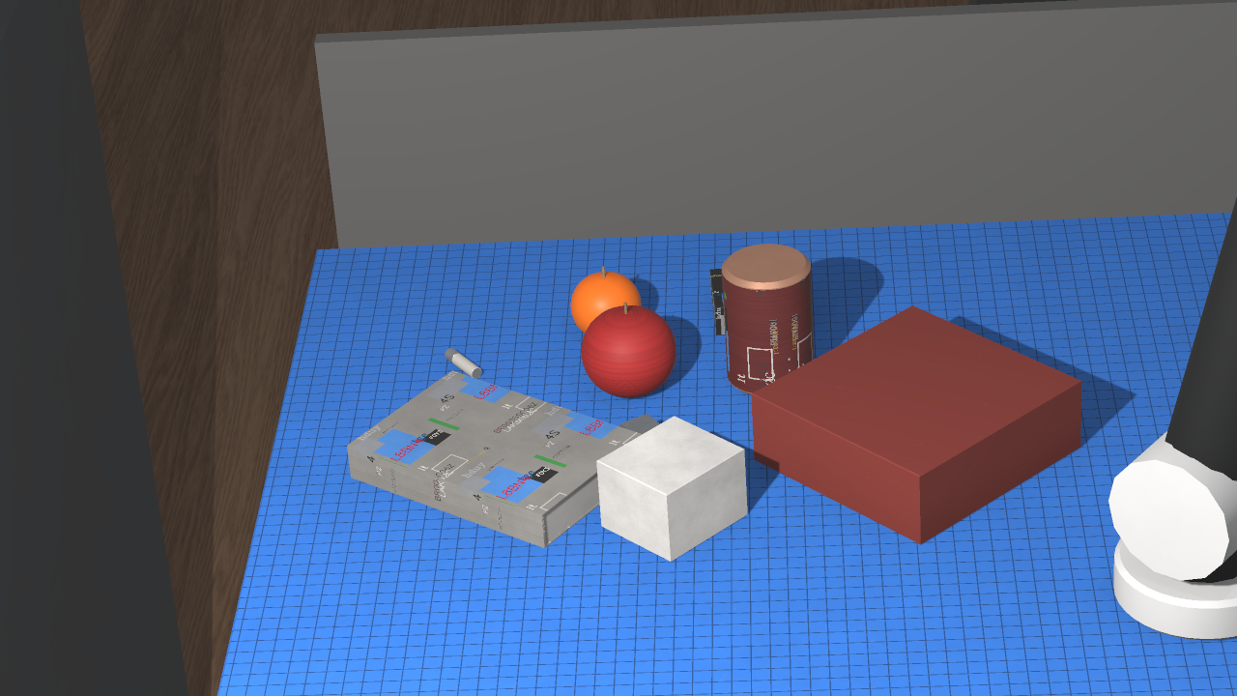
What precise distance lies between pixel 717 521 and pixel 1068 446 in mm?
296

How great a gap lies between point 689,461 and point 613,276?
319mm

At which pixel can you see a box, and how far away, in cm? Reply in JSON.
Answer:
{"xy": [916, 422], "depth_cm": 256.7}

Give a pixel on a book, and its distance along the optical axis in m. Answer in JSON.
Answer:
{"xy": [490, 457], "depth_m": 2.623}

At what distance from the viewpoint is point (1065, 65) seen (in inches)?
122.29

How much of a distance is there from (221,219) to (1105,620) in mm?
2312

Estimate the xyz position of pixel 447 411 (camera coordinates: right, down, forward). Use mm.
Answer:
(-140, 52, 2689)

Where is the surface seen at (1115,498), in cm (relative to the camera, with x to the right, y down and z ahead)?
(36.4, 11.0, 239.5)

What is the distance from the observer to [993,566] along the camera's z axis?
2.50 metres

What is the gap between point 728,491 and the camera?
255.7cm

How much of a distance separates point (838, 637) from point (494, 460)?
13.55 inches

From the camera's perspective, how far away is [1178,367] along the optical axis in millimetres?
2737

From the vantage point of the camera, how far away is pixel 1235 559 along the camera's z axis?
2401 mm

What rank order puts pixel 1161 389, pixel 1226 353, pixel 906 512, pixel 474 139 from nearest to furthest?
pixel 1226 353 → pixel 906 512 → pixel 1161 389 → pixel 474 139

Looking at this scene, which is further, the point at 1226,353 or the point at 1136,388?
the point at 1136,388

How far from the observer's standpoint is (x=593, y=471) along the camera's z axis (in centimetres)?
259.6

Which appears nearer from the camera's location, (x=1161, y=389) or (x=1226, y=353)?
(x=1226, y=353)

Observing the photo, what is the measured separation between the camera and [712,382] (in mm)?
2763

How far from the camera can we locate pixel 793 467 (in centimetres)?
261.7
